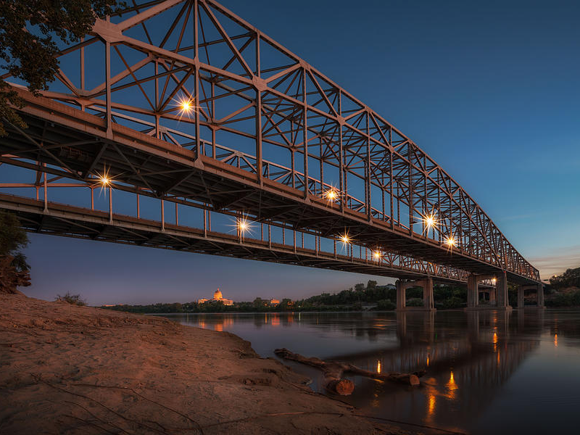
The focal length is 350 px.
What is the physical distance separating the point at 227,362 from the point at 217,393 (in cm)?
531

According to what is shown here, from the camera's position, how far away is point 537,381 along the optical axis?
16.1m

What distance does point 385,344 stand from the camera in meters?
29.3

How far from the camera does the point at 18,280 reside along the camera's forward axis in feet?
70.2

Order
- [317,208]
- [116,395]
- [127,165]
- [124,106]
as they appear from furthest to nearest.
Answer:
[317,208], [124,106], [127,165], [116,395]

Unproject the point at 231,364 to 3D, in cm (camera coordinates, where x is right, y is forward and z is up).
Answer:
(-220, 1316, -555)

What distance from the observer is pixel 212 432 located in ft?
20.5

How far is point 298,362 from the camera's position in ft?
62.9

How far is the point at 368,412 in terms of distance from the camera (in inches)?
424

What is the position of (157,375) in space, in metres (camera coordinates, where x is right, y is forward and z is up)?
(-3.46, 9.13, -4.13)

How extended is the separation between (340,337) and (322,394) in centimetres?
2573

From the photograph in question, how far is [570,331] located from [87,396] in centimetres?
4968

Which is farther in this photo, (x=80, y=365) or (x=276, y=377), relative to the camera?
(x=276, y=377)

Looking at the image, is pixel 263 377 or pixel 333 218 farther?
pixel 333 218

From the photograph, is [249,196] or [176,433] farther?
[249,196]

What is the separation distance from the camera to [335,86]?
40344mm

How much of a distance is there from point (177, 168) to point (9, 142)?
27.1 ft

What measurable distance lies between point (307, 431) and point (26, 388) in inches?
221

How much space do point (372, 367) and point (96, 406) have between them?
15.0 m

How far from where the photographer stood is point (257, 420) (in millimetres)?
7189

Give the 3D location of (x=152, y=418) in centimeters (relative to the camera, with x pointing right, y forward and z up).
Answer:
(-250, 637, -367)

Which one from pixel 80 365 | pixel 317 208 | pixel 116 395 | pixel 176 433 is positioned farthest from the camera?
pixel 317 208

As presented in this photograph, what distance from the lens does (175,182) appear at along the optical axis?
916 inches
